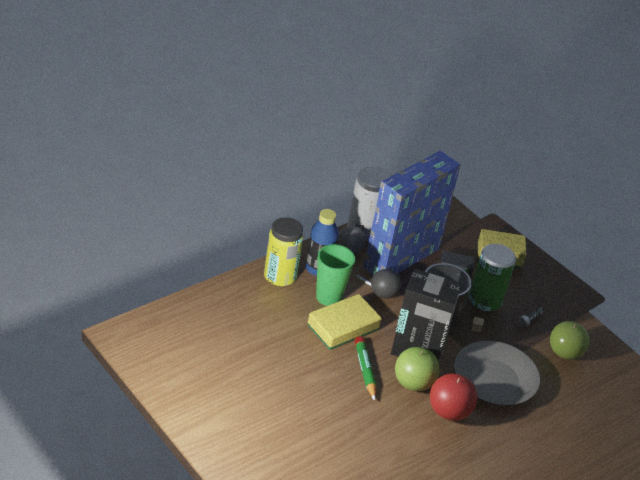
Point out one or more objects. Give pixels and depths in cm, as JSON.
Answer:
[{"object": "cup", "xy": [333, 273], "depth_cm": 242.0}, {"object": "box", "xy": [411, 213], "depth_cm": 247.7}]

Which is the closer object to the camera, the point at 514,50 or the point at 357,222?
the point at 357,222

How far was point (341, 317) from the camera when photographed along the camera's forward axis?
242.3 cm

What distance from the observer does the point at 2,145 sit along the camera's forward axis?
383.1cm

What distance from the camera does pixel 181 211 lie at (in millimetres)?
3715

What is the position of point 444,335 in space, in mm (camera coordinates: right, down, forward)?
(220, 169, 2342)

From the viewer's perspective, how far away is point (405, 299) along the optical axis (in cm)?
231.9

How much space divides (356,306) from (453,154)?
1.715 m

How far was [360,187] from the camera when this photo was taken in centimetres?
256.4

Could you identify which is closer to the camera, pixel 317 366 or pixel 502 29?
pixel 317 366

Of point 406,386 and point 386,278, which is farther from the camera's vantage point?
point 386,278

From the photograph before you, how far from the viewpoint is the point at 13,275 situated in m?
3.437

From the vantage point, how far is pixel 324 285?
2451 millimetres

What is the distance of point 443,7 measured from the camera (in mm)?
4743

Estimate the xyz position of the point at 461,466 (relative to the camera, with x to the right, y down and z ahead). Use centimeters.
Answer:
(23.9, 38.2, 223.5)

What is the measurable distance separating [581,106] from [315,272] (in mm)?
2096

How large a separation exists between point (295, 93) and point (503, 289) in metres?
1.861

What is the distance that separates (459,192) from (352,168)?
32.7cm
